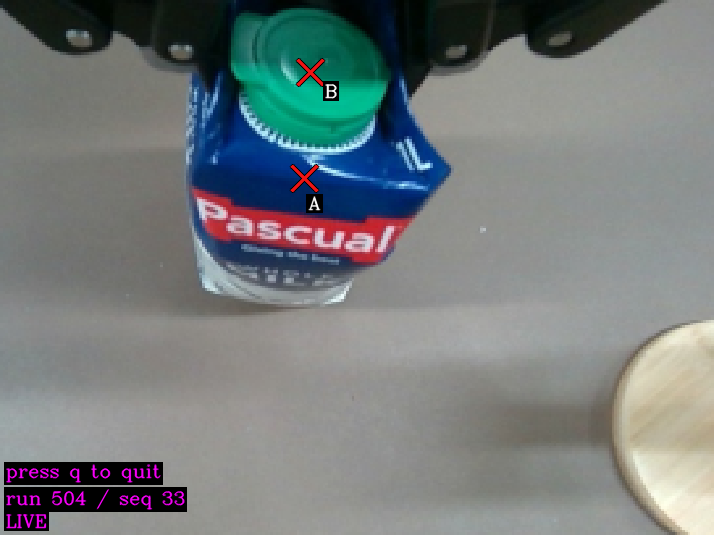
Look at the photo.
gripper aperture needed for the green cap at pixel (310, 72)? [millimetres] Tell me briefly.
The estimated width of the green cap at pixel (310, 72) is 33 mm.
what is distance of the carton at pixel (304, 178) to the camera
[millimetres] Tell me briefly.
Relative to the camera, the carton at pixel (304, 178) sits at a depth of 122 mm.
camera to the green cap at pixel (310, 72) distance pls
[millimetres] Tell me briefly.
The green cap at pixel (310, 72) appears at a camera distance of 118 mm.
